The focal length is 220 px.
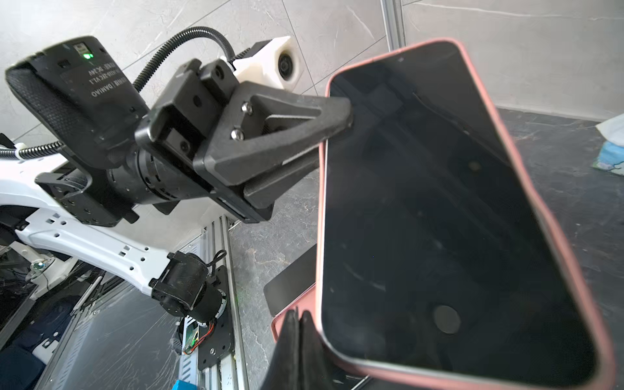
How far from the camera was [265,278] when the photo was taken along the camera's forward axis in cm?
46.4

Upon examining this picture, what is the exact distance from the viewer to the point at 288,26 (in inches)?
22.28

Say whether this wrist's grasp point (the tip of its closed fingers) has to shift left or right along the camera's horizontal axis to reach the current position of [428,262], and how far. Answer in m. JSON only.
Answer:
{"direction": "right", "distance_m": 0.048}

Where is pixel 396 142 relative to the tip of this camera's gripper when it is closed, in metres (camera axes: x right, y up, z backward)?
(0.050, 0.075, -0.013)

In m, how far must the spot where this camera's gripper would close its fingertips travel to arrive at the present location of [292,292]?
0.333

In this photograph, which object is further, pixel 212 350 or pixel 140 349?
pixel 140 349

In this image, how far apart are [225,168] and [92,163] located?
0.386 feet

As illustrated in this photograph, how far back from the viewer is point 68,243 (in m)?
0.318

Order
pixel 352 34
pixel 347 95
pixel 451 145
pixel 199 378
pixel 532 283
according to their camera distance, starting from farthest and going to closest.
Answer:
pixel 352 34 > pixel 199 378 > pixel 347 95 > pixel 451 145 > pixel 532 283

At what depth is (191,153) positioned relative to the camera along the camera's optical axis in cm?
12.9

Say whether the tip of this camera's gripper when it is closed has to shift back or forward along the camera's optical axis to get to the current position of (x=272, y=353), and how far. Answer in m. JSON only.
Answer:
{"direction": "back", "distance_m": 0.020}

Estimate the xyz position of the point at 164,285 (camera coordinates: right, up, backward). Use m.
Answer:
(-0.215, -0.135, -0.351)

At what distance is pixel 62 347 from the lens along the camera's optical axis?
62.0 centimetres

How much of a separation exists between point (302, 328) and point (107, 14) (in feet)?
2.177

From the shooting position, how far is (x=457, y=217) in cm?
8.3

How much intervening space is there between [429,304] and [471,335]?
0.012 m

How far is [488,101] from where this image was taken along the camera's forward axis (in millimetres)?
103

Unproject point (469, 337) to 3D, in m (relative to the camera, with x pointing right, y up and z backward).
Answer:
(0.051, -0.039, -0.064)

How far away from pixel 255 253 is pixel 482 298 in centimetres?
50.3

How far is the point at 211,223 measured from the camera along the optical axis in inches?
28.41

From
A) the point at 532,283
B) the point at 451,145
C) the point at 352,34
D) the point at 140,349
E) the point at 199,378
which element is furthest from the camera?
the point at 352,34

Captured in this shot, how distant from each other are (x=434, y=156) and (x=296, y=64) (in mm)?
150

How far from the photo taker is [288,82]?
0.641ft

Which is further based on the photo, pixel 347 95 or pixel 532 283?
pixel 347 95

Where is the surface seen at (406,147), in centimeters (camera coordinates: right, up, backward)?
(5.2, 2.2, -10.5)

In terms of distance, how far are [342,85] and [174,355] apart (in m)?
0.536
